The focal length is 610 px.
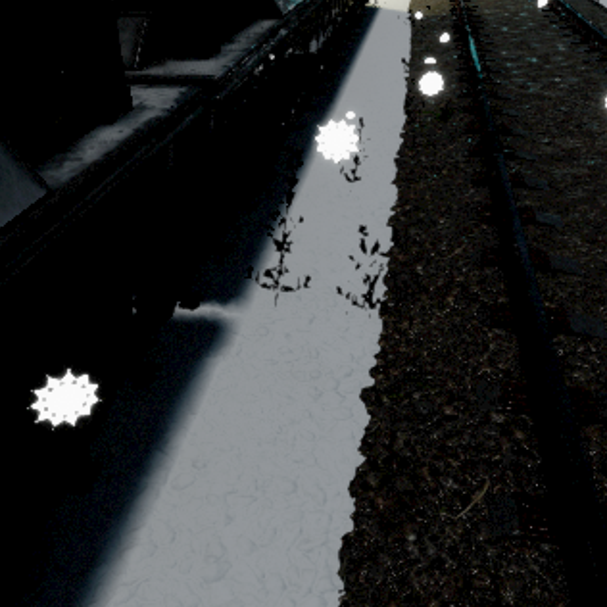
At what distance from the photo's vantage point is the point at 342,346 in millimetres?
3616

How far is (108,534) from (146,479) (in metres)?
0.29

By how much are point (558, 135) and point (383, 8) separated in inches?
371

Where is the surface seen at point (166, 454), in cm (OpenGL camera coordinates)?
(-64, -69, -285)

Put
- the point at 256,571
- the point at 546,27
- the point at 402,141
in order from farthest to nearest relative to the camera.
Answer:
the point at 546,27 → the point at 402,141 → the point at 256,571

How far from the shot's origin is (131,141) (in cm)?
228

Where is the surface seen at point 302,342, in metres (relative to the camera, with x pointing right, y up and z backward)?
(-0.01, -0.23, -3.61)

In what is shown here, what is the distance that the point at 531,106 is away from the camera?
7.46 meters

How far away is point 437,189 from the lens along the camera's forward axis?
548 centimetres

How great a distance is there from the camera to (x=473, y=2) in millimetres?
14700

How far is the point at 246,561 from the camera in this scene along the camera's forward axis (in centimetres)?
245

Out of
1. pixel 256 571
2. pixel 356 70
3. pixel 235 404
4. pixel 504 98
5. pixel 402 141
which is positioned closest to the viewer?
pixel 256 571

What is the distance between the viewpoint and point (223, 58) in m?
3.43

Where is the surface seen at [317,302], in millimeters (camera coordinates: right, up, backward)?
(92, 12, -3981)

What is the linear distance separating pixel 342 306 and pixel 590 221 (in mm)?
2269

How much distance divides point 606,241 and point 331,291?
7.03ft

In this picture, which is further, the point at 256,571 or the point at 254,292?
the point at 254,292

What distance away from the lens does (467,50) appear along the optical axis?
9.83 m

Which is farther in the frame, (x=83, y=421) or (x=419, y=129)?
(x=419, y=129)

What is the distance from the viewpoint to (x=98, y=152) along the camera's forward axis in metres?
2.16

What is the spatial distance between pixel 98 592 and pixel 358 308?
7.48 ft

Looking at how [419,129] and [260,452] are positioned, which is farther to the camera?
[419,129]

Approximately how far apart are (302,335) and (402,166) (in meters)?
3.06
